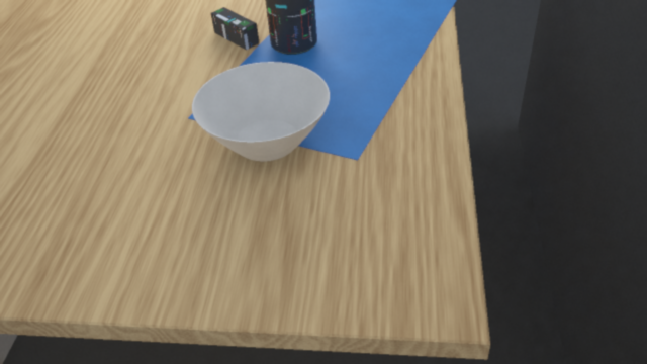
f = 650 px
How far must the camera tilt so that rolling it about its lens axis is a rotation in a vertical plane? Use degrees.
42°

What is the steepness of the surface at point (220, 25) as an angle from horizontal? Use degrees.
90°

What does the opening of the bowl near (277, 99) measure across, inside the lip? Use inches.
6.5 inches

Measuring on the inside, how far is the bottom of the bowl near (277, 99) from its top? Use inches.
2.5 inches

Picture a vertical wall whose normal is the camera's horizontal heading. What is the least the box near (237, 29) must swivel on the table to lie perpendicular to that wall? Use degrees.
41°

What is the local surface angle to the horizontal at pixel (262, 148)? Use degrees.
59°

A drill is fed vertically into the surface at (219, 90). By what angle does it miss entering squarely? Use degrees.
59°

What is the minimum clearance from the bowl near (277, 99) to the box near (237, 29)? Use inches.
6.1 inches

